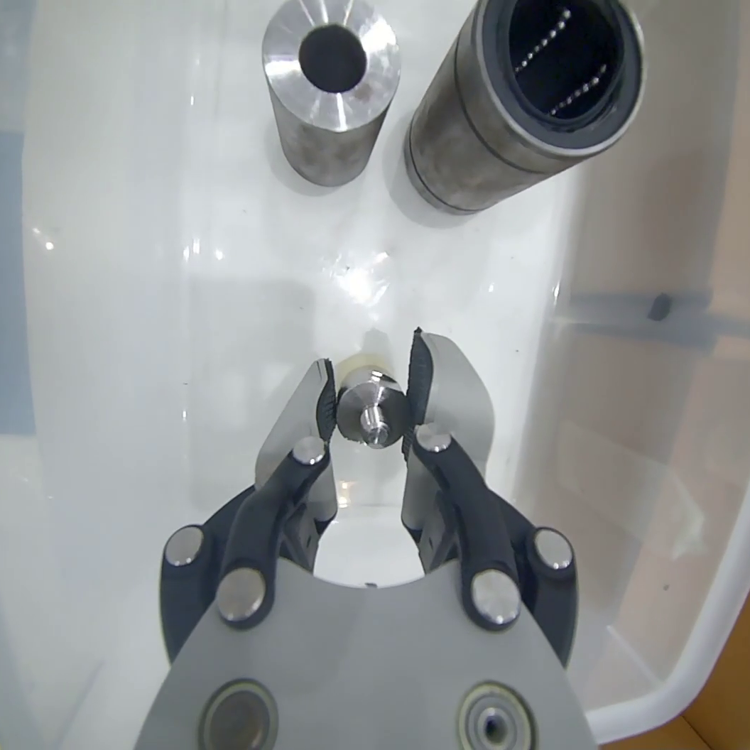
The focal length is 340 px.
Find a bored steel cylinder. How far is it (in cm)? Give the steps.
Pixel: (329, 91)
Endpoints: (270, 93), (393, 93)
Size in the image = 393 − 270 = 123 px
Physical size ≈ 3.4 cm
Distance = focal length × physical size / size in the image = 340 × 3.4 / 123 = 9.4 cm
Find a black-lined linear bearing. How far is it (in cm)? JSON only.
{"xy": [510, 114], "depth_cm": 7.9}
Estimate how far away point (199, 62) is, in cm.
12.5
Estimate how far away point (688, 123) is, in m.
0.107
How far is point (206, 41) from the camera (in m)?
0.123
